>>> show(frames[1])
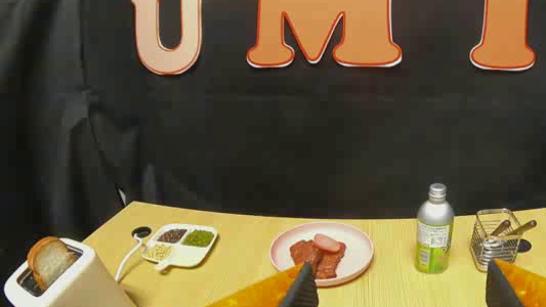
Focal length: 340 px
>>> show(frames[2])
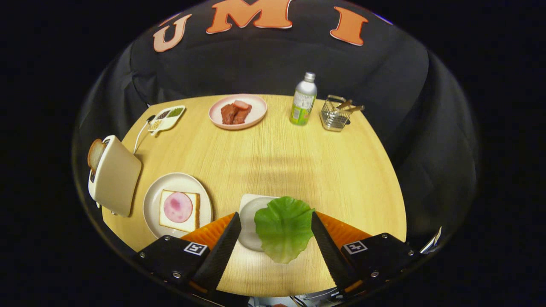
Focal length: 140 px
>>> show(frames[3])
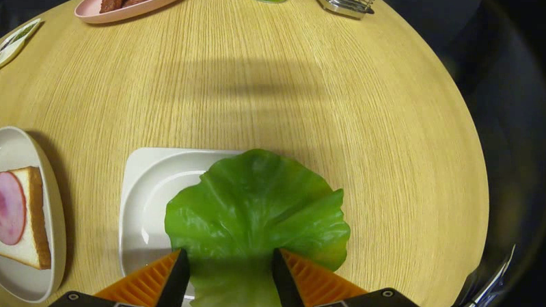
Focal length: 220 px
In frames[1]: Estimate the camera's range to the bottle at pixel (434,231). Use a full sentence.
The depth of the bottle at pixel (434,231) is 0.495 m.
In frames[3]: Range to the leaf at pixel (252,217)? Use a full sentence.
As far as I can tell, the leaf at pixel (252,217) is 0.138 m from the camera.
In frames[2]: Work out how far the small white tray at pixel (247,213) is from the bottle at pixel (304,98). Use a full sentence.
The real-world distance between the small white tray at pixel (247,213) and the bottle at pixel (304,98) is approximately 0.361 m.
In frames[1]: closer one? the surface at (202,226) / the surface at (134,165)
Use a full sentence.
Of the surface at (202,226) and the surface at (134,165), the shallower in depth is the surface at (202,226).
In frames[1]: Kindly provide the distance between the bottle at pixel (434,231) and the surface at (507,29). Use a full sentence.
The bottle at pixel (434,231) and the surface at (507,29) are 0.530 m apart.
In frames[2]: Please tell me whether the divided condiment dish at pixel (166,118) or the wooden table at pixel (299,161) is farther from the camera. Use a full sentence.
Comparing the divided condiment dish at pixel (166,118) with the wooden table at pixel (299,161), the object at greater depth is the divided condiment dish.
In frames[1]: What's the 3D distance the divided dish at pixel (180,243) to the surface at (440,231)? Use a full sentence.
A string stretched from the divided dish at pixel (180,243) to the surface at (440,231) would measure 0.562 m.
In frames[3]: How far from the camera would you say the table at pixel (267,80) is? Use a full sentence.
The image puts the table at pixel (267,80) at a depth of 0.207 m.
